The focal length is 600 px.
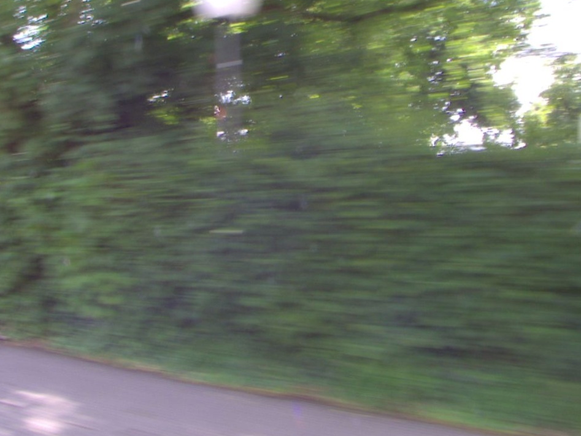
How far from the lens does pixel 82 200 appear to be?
614 cm

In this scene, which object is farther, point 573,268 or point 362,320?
point 362,320

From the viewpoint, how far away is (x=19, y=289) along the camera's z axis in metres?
7.28

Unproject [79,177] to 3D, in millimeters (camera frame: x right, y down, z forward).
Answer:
(-2344, -426, 6544)

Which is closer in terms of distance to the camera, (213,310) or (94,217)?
(213,310)

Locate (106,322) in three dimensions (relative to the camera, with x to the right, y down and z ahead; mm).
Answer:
(-1967, 1070, 6288)

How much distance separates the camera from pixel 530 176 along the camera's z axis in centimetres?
438

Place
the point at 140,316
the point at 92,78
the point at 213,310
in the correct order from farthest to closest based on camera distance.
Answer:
the point at 92,78, the point at 140,316, the point at 213,310

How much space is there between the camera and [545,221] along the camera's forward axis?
4.33 metres

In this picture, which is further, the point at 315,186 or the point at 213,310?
the point at 213,310

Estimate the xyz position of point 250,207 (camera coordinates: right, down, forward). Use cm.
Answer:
(-36, -9, 523)

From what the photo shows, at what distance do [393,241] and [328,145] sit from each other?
949 millimetres

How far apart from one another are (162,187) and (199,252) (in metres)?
0.75

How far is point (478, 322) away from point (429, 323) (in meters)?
0.42

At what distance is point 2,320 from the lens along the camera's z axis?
24.1 feet

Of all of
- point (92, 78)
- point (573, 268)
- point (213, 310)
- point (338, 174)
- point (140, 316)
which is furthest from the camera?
point (92, 78)

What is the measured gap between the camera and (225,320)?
5527mm

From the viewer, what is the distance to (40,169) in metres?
7.30

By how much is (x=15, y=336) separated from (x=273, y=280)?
136 inches

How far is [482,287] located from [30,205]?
197 inches

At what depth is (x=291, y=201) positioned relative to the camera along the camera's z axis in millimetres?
5146

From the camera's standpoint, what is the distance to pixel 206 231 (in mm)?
5613

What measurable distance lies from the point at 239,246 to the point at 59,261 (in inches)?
96.1
